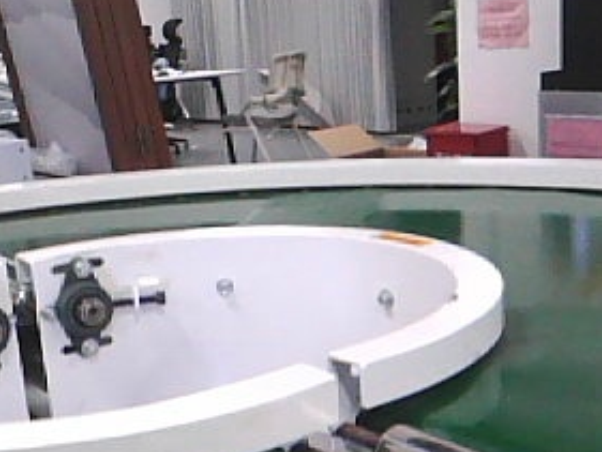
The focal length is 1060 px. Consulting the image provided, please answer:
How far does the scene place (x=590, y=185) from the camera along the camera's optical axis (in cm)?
148.5

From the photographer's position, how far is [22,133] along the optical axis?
2448 mm

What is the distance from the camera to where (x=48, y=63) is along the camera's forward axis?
2.237 meters

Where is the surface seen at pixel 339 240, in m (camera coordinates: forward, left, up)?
(1.109, -0.041, -0.016)

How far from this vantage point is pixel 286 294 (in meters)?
1.136

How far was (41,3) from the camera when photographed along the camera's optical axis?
2163 mm

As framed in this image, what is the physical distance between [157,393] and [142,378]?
24mm

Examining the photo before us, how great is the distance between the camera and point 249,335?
1150mm

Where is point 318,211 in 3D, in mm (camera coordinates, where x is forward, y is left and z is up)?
(1532, -26, 22)

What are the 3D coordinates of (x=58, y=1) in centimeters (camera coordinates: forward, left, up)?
(209.2, 46.4, 43.2)

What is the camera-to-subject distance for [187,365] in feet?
3.808

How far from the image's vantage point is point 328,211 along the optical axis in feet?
5.010

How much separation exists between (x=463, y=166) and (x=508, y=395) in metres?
0.923

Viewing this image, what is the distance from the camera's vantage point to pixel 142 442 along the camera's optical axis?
61.2 cm
